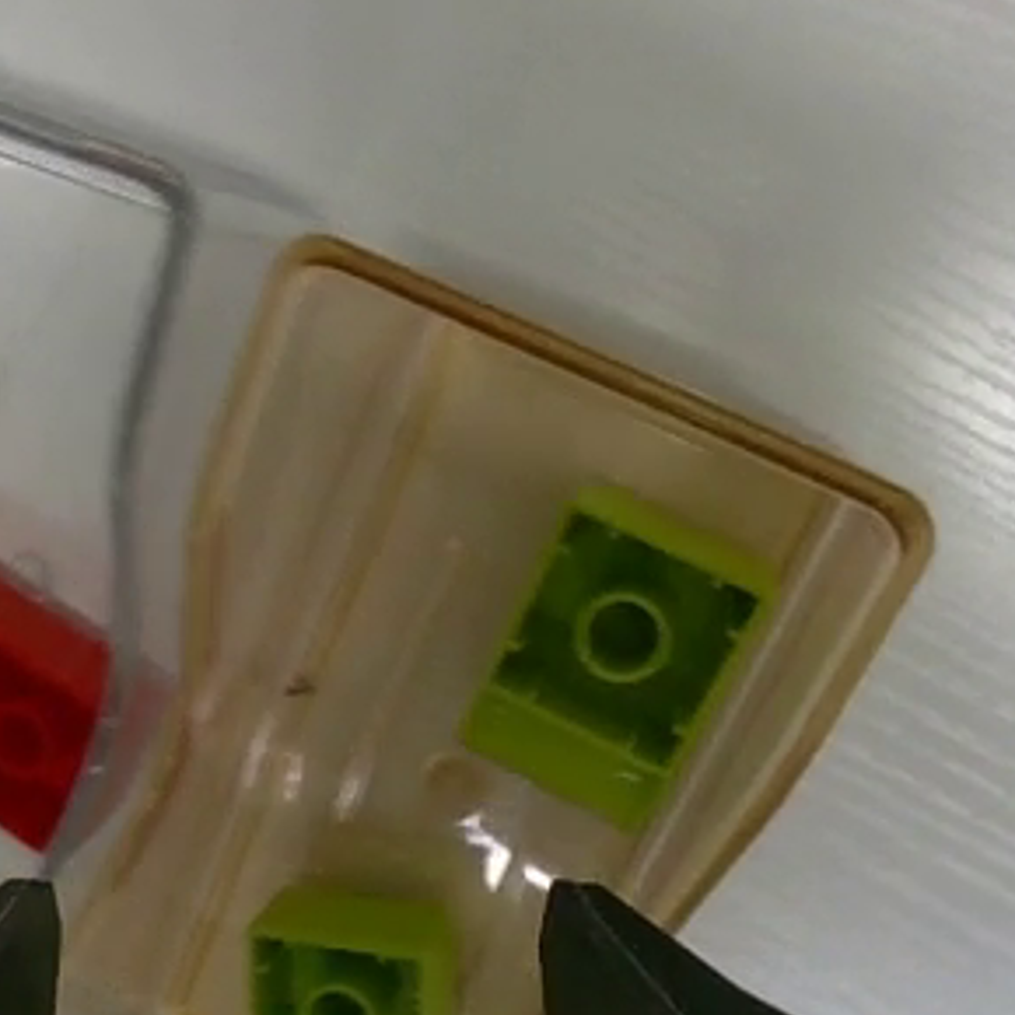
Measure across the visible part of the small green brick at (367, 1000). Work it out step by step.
Physical span ≈ 3.4 cm
Opposite edges: (253, 995), (453, 1005)
Span in the image = √((453 - 253)² + (1005 - 995)²) = 200 px
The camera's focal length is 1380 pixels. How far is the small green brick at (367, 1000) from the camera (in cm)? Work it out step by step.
Depth = focal length × physical span / span in the image = 1380 × 3.4 / 200 = 23.5 cm
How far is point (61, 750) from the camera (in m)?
0.23
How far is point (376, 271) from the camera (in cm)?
21.8
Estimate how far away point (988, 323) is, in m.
0.19
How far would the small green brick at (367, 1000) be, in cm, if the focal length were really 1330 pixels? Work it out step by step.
Depth = focal length × physical span / span in the image = 1330 × 3.4 / 200 = 22.6 cm
